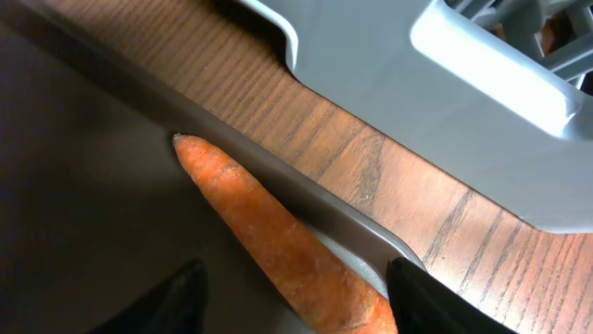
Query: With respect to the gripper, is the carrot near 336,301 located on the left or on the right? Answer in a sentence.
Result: With the gripper as reference, the carrot near 336,301 sits to the right.
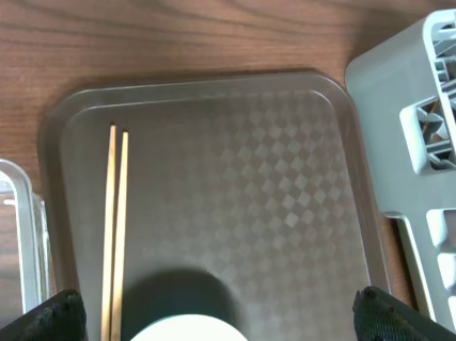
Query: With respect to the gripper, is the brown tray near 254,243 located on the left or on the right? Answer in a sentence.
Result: With the gripper as reference, the brown tray near 254,243 sits to the right.
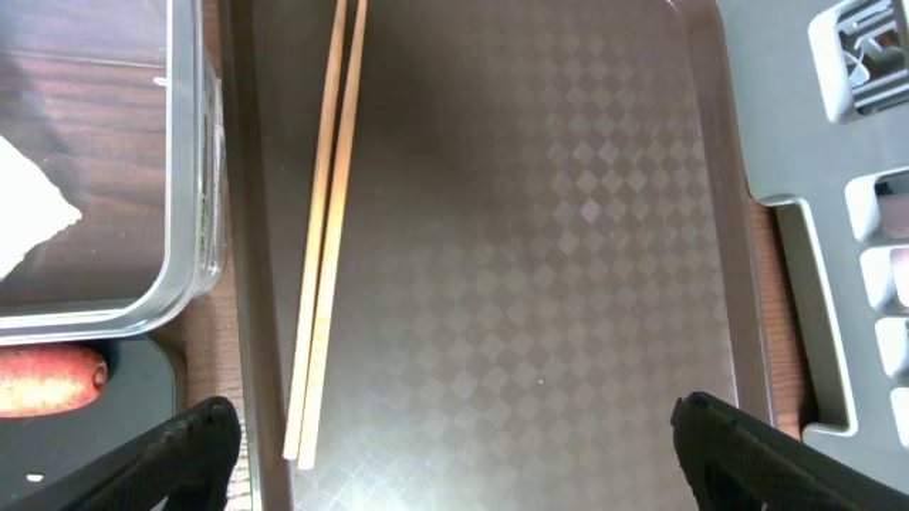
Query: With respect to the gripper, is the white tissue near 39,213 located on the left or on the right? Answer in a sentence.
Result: With the gripper as reference, the white tissue near 39,213 sits to the left.
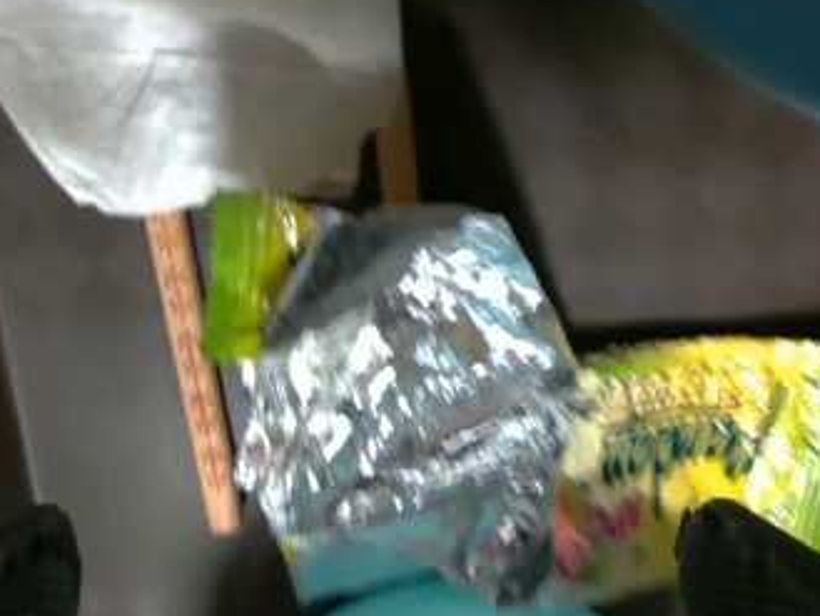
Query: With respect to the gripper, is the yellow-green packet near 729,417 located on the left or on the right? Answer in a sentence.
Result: With the gripper as reference, the yellow-green packet near 729,417 sits to the right.
